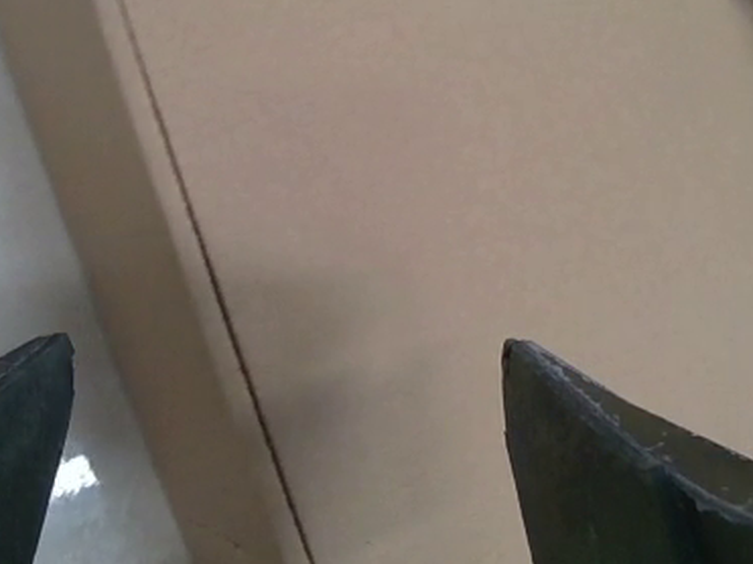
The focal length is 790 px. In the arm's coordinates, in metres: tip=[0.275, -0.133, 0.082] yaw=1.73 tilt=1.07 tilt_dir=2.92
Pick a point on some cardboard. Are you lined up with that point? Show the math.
Cardboard: at (398, 92)
Going straight down, the gripper lands at: (243, 352)
Gap right in the image ≈ 0.040 m
Gap up in the image ≈ 0.060 m
Image right, in the arm's axes = (cos(yaw), sin(yaw)) = (cos(1.73), sin(1.73)) = (-0.159, 0.987)
Image up, in the arm's axes = (-sin(yaw), cos(yaw)) = (-0.987, -0.159)
Move = gap right × image right + gap up × image up = 0.040 × (-0.159, 0.987) + 0.060 × (-0.987, -0.159) = (-0.066, 0.030) m
Goal = tip + move = (0.275, -0.133) + (-0.066, 0.030) = (0.209, -0.103) m
Distance to move = √((-0.066)² + 0.030²) = 0.072 m
Lined up (within 0.02 m)? 0.072 ≥ 0.02, so no
